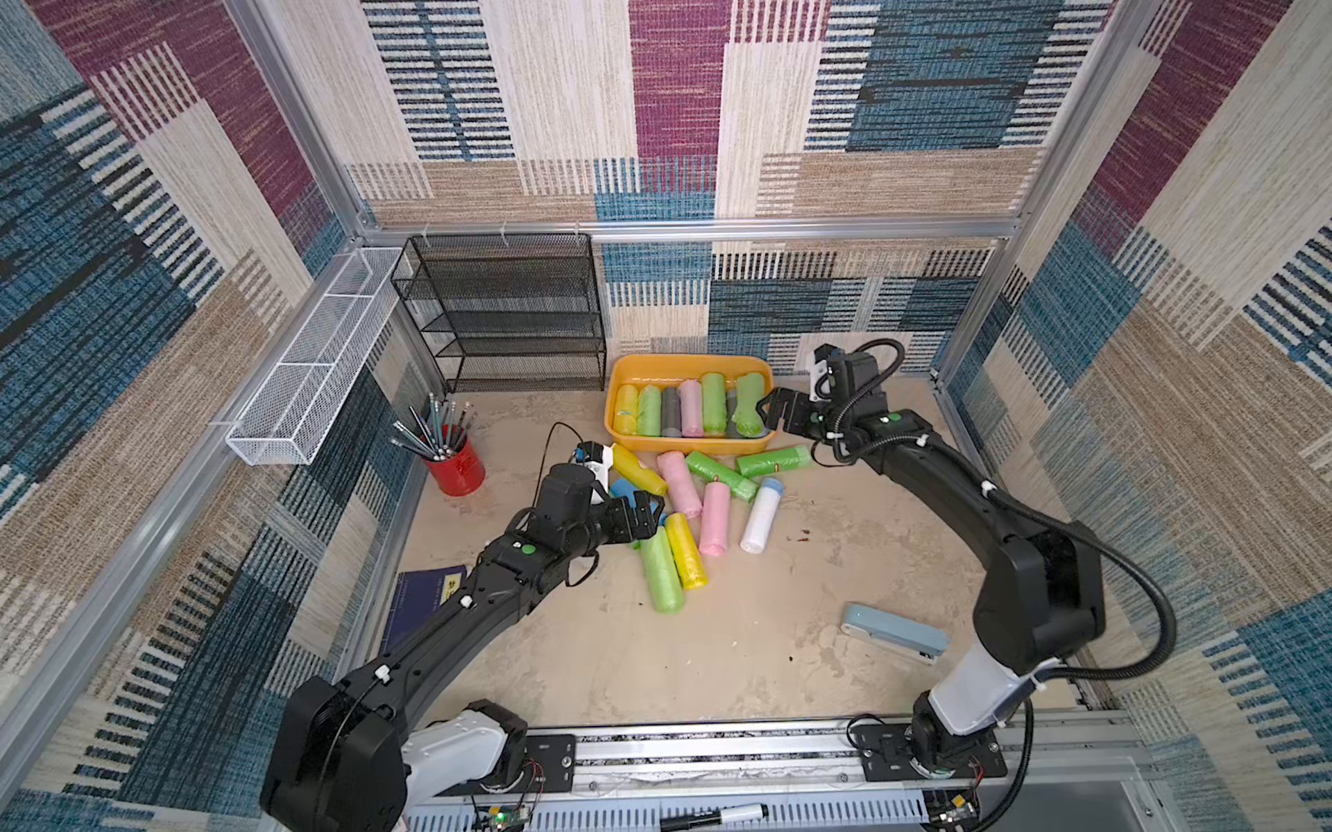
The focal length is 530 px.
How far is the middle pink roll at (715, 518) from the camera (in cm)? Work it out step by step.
Physical span ~ 14.2 cm
Edges: (715, 482), (715, 555)
Span in the image = 555 - 482 = 73 px
Depth = focal length * physical span / span in the image = 530 * 14.2 / 73 = 103.1 cm
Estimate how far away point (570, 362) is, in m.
1.219
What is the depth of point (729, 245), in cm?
100.8
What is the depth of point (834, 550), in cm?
95.7
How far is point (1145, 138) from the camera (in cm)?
72.6
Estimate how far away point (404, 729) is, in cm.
42.5
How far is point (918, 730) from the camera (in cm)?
68.0
